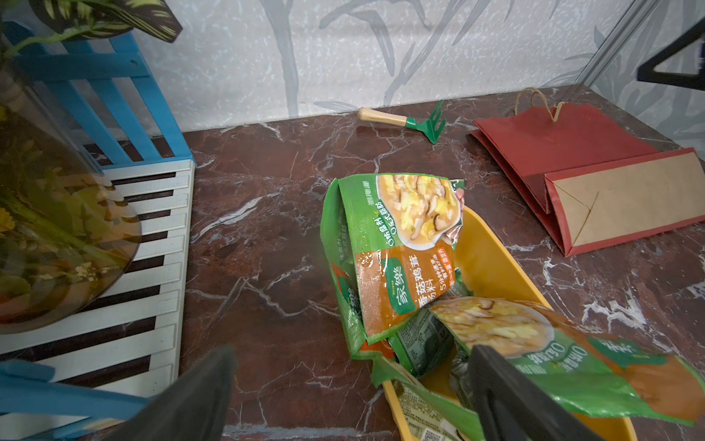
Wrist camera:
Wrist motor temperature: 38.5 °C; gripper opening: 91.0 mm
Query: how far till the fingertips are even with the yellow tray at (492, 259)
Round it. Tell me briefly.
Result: 0.15 m.
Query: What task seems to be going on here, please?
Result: Handling food packets at a container
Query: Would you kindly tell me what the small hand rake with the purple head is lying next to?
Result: The rake's head is green; it's by the wall.
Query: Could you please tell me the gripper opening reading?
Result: The gripper opening reads 91.0 mm.
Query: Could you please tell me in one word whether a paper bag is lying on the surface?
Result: Yes
